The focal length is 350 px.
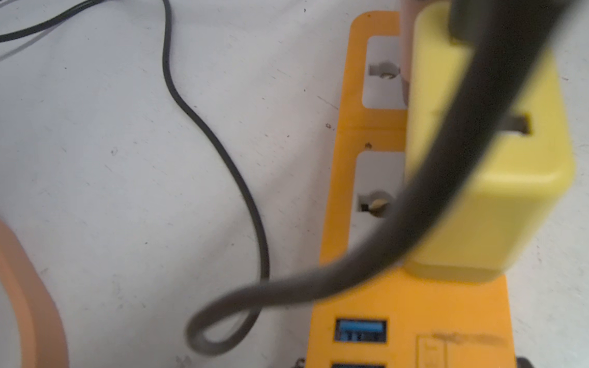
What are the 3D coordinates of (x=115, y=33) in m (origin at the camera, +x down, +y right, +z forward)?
(-0.081, -0.099, 0.215)

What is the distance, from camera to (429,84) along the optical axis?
0.068m

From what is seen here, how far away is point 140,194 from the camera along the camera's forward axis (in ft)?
0.539

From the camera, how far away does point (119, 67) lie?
20.2 centimetres

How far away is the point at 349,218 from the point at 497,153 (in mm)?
54

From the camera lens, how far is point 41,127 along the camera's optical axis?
0.630ft

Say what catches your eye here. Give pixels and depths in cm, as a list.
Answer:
- power strip [458, 309]: 8.8 cm
- charger block [496, 202]: 6.3 cm

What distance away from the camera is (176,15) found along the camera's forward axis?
0.699ft

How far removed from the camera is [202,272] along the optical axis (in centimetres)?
14.4

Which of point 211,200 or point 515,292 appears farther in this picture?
point 211,200

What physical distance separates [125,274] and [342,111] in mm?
102

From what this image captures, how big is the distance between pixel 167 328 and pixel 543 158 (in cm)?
13.1

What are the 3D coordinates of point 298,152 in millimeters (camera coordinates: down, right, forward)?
(-13, 3, 157)

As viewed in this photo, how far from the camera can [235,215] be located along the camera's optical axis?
0.151 m

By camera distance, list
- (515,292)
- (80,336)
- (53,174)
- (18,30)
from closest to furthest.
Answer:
(515,292), (80,336), (53,174), (18,30)

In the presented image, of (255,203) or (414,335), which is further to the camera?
(255,203)

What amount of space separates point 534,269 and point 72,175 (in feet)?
0.645

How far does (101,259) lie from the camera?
0.507 ft
